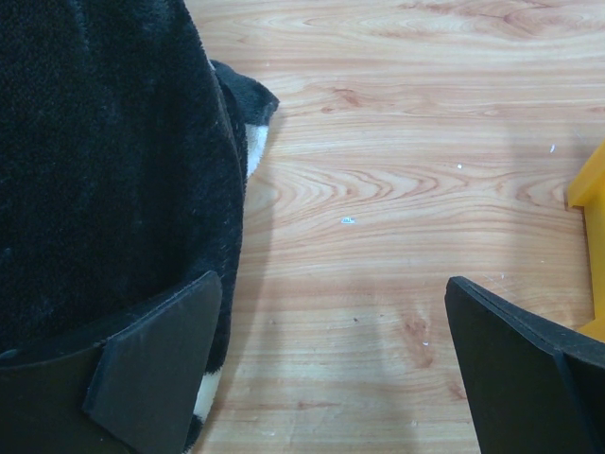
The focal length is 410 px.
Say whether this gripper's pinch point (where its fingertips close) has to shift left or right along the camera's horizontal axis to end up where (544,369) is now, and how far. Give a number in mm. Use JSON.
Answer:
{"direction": "right", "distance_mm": 39}

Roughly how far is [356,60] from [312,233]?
15.8 cm

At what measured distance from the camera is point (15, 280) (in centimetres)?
11.0

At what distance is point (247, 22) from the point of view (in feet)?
1.17

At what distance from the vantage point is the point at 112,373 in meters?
0.09

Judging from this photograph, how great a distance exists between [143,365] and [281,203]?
169 millimetres

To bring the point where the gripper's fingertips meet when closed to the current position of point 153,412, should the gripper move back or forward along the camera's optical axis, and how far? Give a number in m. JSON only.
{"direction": "back", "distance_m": 0.045}

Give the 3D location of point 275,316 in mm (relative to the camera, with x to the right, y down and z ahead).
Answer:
(-14, 48, 221)

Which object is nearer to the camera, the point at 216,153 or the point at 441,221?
the point at 216,153

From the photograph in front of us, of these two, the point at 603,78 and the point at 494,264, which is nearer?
the point at 494,264

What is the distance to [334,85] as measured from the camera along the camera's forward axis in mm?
307

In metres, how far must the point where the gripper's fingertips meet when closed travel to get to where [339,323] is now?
0.07

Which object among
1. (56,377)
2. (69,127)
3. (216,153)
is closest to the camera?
(56,377)

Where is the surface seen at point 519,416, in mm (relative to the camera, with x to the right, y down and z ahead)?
(49, 43, 87)

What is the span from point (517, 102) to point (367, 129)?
0.360 ft

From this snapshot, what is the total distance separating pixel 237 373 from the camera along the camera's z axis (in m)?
0.21

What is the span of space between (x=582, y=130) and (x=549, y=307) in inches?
5.34

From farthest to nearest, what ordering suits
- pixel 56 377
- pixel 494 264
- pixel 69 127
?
pixel 494 264
pixel 69 127
pixel 56 377

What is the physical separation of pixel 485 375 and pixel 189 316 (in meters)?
0.09

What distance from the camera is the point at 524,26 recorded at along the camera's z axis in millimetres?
320

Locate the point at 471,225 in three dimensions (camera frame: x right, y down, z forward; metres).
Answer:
(0.100, -0.001, 0.235)

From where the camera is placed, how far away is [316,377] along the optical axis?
20.3 cm

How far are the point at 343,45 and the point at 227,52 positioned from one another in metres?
0.10

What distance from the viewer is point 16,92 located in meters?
0.10

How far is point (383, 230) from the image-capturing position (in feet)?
0.79

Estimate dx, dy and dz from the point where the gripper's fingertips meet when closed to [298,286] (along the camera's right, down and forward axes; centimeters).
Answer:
(-1.1, 1.3, 8.0)

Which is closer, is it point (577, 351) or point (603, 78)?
point (577, 351)
